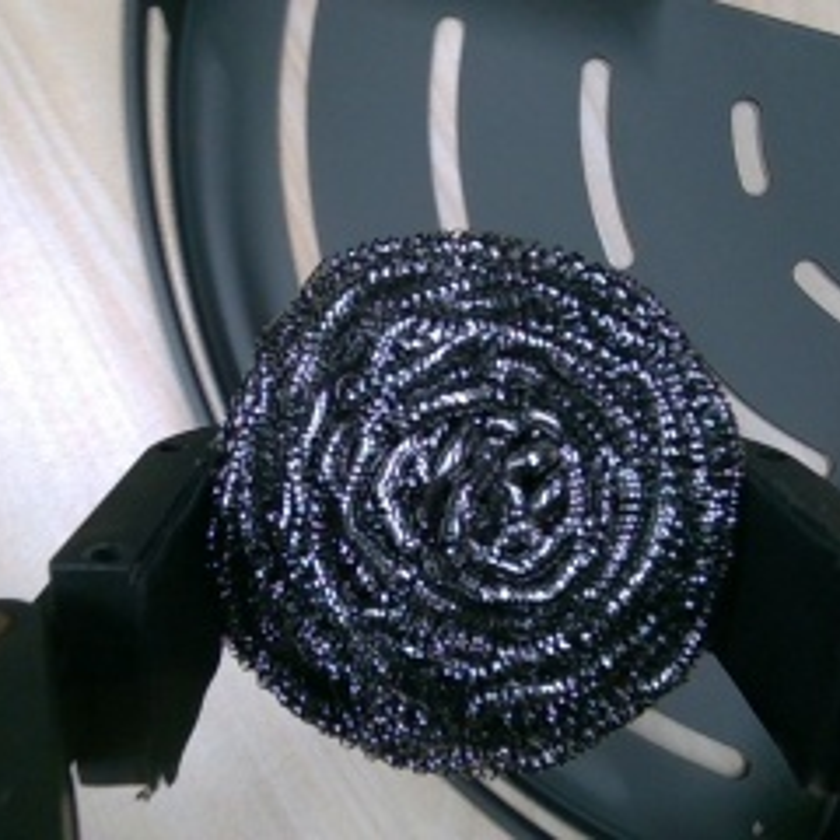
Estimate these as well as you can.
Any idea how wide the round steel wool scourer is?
My estimate is 47 mm.
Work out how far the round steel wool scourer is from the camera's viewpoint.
About 64 mm.
